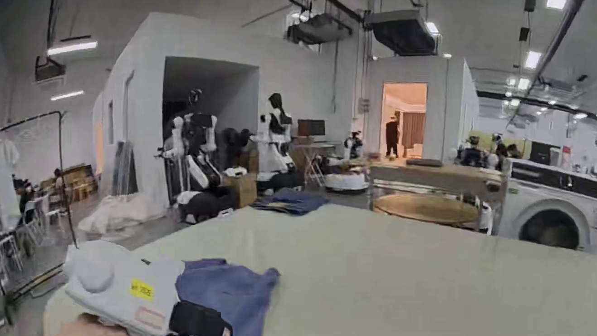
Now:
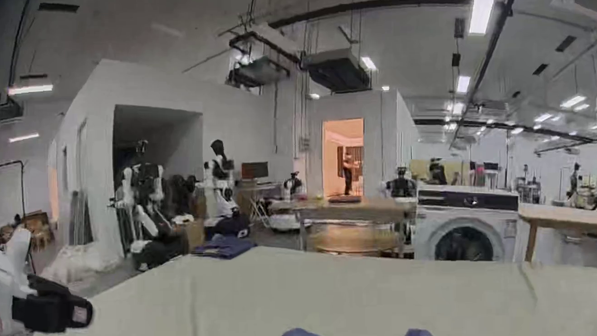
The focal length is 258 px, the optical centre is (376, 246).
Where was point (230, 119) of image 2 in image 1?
[287, 75]
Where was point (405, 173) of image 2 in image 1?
[477, 143]
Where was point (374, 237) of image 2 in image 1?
[447, 207]
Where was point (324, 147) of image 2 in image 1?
[383, 110]
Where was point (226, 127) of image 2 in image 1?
[282, 83]
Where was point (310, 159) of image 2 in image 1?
[368, 121]
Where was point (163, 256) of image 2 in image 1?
[212, 208]
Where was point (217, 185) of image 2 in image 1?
[273, 140]
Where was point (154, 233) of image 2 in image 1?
[204, 184]
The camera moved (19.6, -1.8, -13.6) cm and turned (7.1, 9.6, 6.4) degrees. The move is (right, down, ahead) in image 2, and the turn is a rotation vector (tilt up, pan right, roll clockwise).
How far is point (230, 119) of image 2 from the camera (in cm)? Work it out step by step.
In image 1: (287, 75)
Lens distortion: too large to triangulate
Estimated depth ≈ 442.5 cm
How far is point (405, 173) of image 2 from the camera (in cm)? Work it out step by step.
In image 1: (477, 143)
Lens distortion: too large to triangulate
Estimated depth ≈ 284.7 cm
